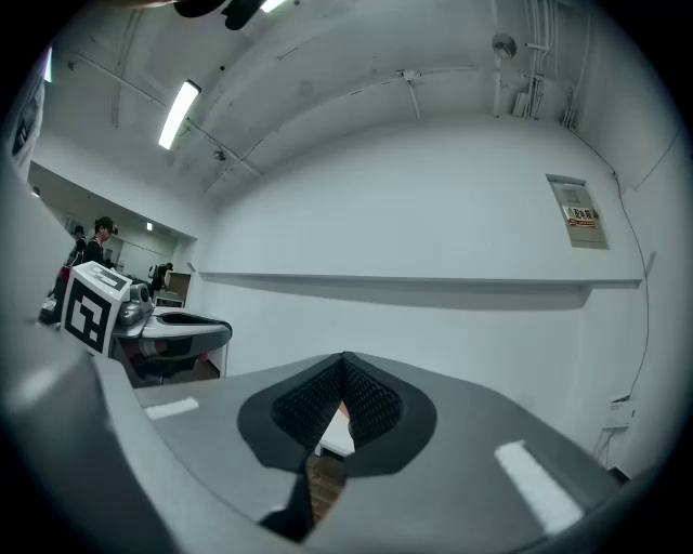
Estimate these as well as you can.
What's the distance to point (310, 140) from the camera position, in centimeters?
153.7 centimeters
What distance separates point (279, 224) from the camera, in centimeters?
152.9 centimeters
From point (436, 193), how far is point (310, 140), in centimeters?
156.1 centimeters
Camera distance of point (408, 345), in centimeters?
89.4 centimeters
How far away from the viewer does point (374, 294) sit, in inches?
42.2 inches
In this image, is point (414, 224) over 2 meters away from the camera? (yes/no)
no
